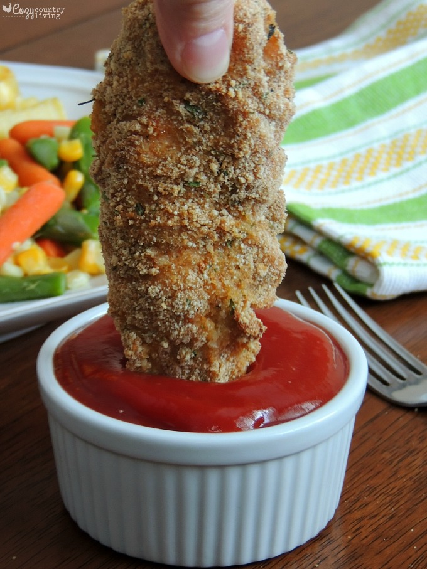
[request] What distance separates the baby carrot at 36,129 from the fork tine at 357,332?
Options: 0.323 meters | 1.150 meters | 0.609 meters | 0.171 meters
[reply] 0.171 meters
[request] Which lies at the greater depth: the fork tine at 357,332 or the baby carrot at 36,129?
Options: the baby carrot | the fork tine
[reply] the baby carrot
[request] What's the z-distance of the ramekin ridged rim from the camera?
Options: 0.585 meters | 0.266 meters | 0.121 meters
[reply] 0.266 meters
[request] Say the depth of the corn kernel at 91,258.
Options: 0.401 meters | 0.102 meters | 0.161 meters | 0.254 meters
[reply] 0.401 meters
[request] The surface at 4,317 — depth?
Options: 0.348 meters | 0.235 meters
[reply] 0.348 meters
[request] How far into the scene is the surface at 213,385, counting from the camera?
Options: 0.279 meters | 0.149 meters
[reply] 0.279 meters
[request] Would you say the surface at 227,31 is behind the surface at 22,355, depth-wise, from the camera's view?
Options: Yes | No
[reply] No
